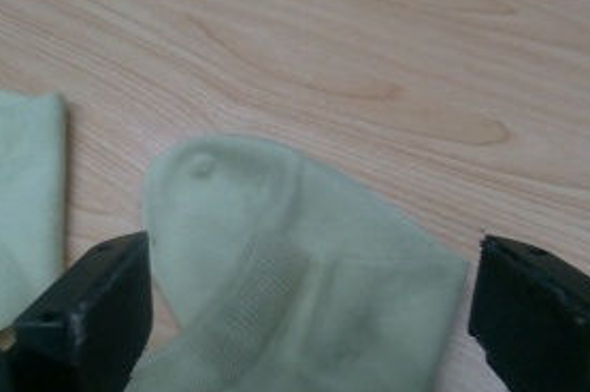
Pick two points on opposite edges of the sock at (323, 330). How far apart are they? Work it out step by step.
Physical span ~ 7.8 cm
Edge pixels: (177, 316), (442, 343)
Span in the image = sqrt((442 - 177)**2 + (343 - 316)**2) = 266 px
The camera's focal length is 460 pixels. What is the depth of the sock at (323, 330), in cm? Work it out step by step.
Depth = focal length * physical span / span in the image = 460 * 7.8 / 266 = 13.5 cm
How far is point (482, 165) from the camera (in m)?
0.157
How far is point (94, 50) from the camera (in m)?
0.197
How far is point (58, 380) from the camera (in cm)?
6.9
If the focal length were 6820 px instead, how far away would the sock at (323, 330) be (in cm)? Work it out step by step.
Depth = focal length * physical span / span in the image = 6820 * 7.8 / 266 = 200.0 cm
